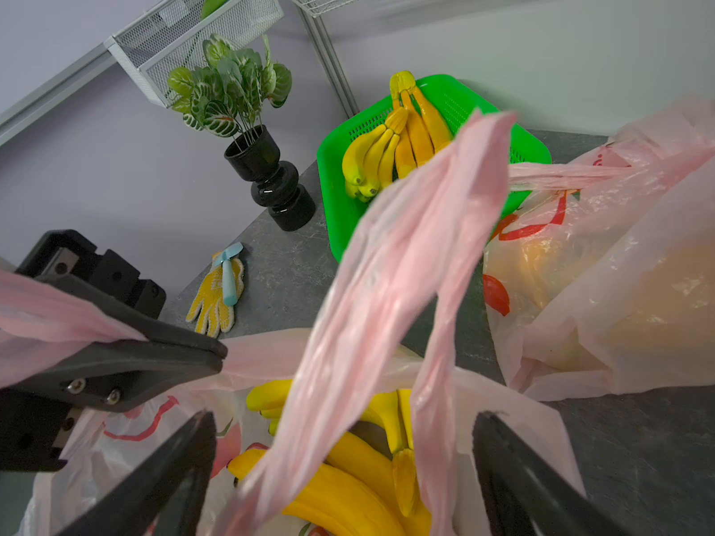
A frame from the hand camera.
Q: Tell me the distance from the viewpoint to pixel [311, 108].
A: About 75.9 centimeters.
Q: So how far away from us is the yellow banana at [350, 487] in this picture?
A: Roughly 25.1 centimeters from the viewpoint.
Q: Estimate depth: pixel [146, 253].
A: Depth: 62.5 centimeters.
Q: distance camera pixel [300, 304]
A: Roughly 49.1 centimeters.
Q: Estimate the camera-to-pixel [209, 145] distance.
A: 63.0 centimeters from the camera.
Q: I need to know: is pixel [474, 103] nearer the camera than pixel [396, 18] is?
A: yes
